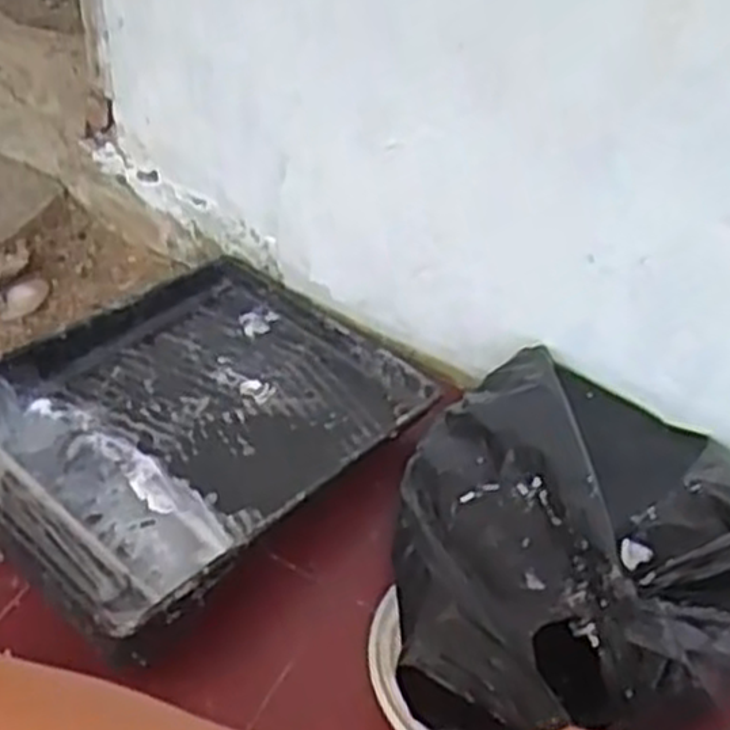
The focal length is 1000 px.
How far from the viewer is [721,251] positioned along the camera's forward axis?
0.748 meters

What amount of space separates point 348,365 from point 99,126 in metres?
0.352

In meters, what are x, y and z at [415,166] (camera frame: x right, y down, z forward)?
(0.041, -0.162, 0.815)

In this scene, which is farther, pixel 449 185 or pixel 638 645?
pixel 449 185

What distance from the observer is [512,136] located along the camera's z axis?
0.757m

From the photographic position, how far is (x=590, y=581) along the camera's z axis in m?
0.641

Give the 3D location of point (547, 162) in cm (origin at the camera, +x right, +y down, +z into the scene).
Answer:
(13.8, -15.4, 76.1)

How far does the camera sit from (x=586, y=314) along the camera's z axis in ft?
2.758

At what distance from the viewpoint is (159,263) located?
3.388 ft

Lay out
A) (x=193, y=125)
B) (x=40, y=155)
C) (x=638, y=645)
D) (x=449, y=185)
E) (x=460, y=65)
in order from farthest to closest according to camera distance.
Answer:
(x=40, y=155) → (x=193, y=125) → (x=449, y=185) → (x=460, y=65) → (x=638, y=645)

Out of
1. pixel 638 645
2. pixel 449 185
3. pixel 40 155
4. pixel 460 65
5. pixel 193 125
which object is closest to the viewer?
pixel 638 645

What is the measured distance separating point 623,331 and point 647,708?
0.346m

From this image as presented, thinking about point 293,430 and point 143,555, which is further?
point 293,430

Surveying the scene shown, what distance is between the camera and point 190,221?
39.34 inches

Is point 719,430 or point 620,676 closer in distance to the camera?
point 620,676

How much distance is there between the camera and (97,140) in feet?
3.277

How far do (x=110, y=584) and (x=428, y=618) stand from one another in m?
0.266

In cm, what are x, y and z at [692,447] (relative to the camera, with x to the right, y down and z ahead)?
(26.9, 6.7, 83.7)

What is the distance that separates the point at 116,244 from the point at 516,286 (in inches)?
18.04

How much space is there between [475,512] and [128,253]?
51.7 cm

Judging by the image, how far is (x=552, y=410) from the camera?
0.747 meters

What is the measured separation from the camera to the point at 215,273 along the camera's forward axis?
978mm

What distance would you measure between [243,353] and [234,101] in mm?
230
